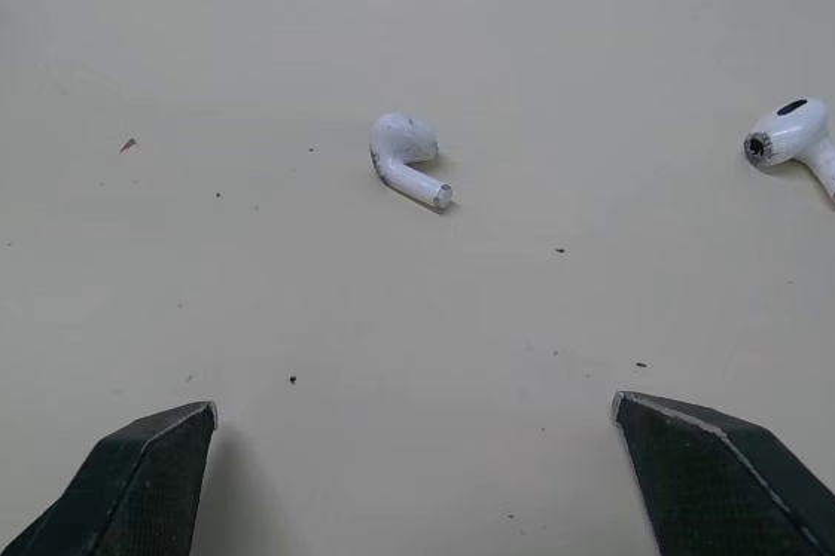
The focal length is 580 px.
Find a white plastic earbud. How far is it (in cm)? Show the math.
Location: (402, 140)
Edges: (394, 113), (419, 199)
Span in the image = sqrt((419 - 394)**2 + (199 - 113)**2) = 90 px
Physical span ~ 2.0 cm
Depth = focal length * physical span / span in the image = 580 * 2.0 / 90 = 12.9 cm
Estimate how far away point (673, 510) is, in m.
0.08
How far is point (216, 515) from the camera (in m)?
0.10
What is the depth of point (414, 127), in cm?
13.4
